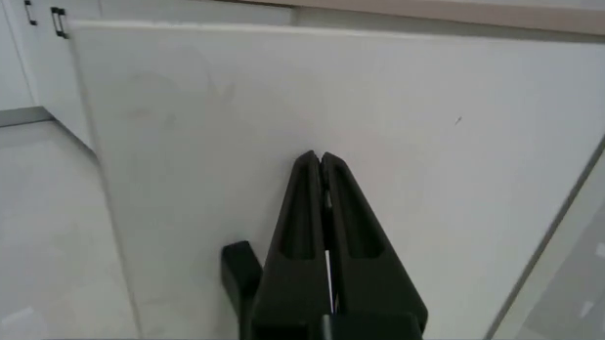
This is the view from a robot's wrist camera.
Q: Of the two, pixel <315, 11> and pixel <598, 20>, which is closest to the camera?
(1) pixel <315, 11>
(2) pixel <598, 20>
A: 2
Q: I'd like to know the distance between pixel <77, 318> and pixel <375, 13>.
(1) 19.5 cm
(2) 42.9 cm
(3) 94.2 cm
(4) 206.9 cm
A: 3
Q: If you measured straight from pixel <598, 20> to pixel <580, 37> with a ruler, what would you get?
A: 1.6 cm.
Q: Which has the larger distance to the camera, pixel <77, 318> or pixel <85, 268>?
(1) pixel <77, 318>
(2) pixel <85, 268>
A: 2
